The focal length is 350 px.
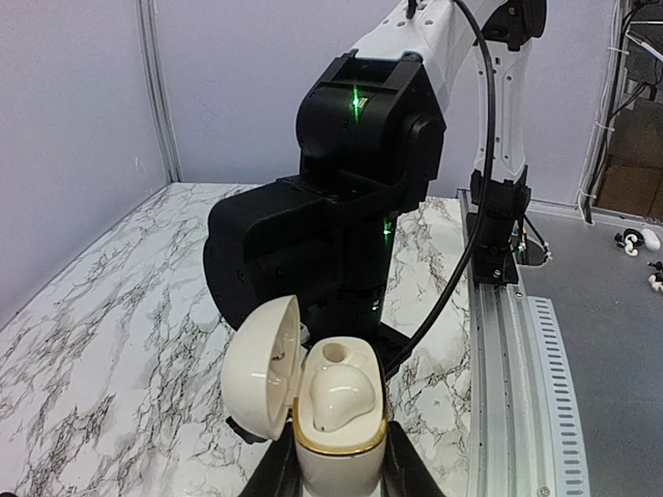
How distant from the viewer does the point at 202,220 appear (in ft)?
2.138

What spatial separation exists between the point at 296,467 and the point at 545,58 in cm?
72.8

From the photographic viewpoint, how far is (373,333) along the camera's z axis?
25.4cm

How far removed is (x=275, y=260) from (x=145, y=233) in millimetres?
582

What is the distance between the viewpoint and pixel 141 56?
667 millimetres

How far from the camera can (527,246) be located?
0.535 m

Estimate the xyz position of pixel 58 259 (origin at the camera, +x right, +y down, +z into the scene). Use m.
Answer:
(-0.560, 0.008, 0.548)

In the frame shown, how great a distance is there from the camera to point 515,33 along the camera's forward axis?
0.880 ft

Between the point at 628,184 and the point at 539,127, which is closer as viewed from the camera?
the point at 539,127

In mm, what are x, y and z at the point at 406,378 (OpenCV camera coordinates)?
(72, 129, 346)

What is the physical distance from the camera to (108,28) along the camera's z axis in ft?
1.788

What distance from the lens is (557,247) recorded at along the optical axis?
0.531m

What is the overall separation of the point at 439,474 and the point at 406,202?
0.782 ft

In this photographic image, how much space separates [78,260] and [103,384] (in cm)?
34.6

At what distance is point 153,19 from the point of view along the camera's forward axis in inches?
25.01

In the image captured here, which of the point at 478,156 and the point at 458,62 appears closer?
the point at 458,62

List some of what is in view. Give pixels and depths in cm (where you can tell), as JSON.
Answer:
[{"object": "empty round socket", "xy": [337, 355]}, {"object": "case", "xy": [334, 440], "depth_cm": 6.7}]
